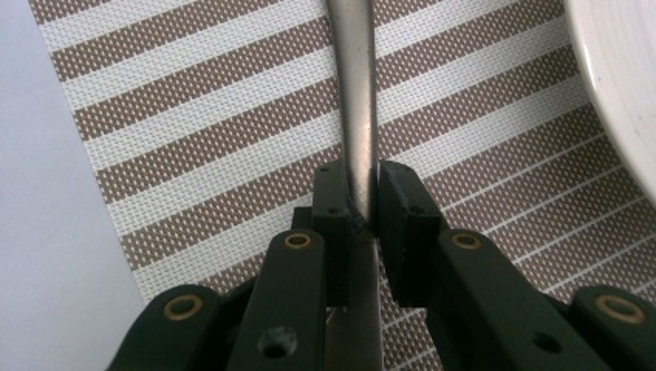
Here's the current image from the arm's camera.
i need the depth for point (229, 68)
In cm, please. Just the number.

11.6

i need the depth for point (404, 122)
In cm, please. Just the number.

11.6

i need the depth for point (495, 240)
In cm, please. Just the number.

11.2

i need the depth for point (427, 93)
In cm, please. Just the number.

11.8

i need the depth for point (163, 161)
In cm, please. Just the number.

11.1

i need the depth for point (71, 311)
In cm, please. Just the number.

10.4

